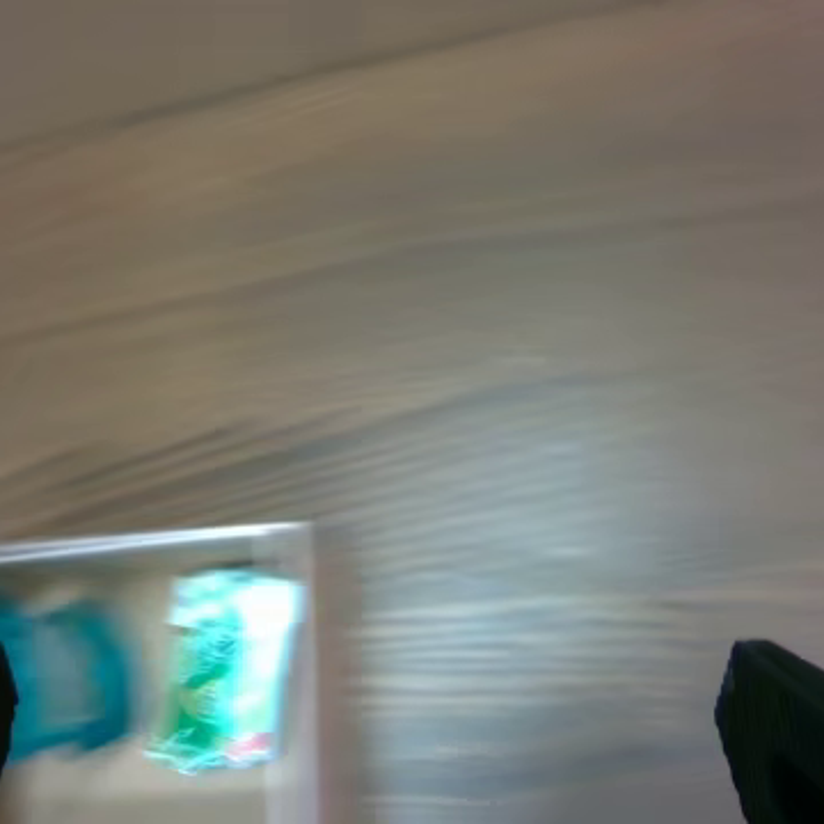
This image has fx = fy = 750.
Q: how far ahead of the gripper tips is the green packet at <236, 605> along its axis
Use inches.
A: 9.3 inches.
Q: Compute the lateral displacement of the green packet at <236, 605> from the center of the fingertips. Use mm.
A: 63 millimeters to the left.
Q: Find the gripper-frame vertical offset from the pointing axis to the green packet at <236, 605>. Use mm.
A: 182 millimeters down.
